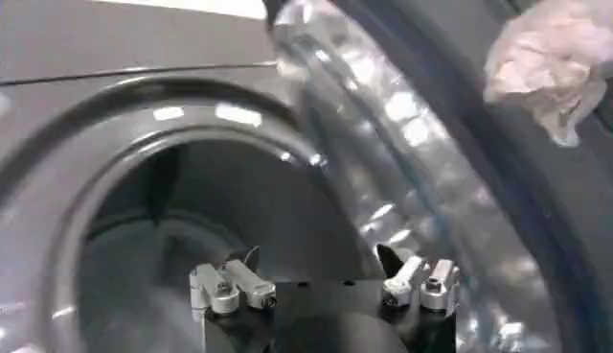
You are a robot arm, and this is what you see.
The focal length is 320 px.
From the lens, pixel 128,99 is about 15.7 inches away.
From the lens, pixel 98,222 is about 13.2 inches away.
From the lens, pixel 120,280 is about 13.4 inches away.
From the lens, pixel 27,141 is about 12.5 inches away.
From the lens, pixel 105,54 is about 16.5 inches away.
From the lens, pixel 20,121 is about 12.8 inches away.
